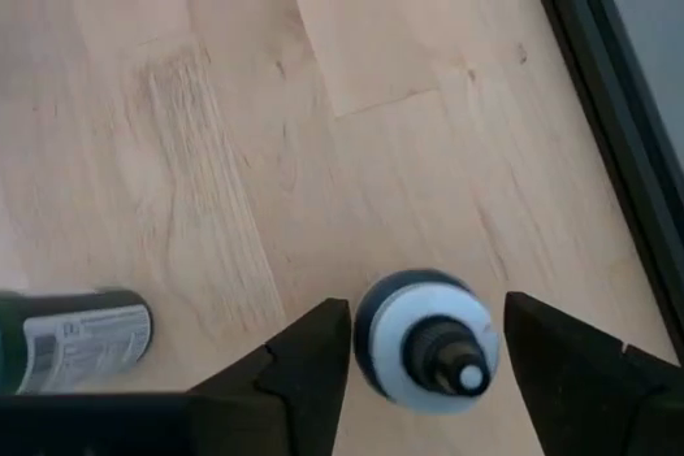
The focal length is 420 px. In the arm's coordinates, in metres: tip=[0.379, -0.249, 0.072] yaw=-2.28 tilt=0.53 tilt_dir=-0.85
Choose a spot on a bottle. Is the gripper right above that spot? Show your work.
Bottle: pixel (52, 342)
Going straight down, the gripper lands at: (429, 307)
Error right in the picture ≈ -0.099 m
Error up in the picture ≈ -0.010 m
Picture right, in the arm's axes = (cos(yaw), sin(yaw)) = (cos(-2.28), sin(-2.28)) = (-0.651, -0.759)
Picture up, in the arm's axes = (-sin(yaw), cos(yaw)) = (0.759, -0.651)
Move = error right × picture right + error up × picture up = -0.099 × (-0.651, -0.759) + (-0.010) × (0.759, -0.651) = (0.057, 0.082) m
Goal = tip + move = (0.379, -0.249) + (0.057, 0.082) = (0.436, -0.167) m
Length of the move = √(0.057² + 0.082²) = 0.100 m
Lined up (within 0.02 m)? 0.100 ≥ 0.02, so no
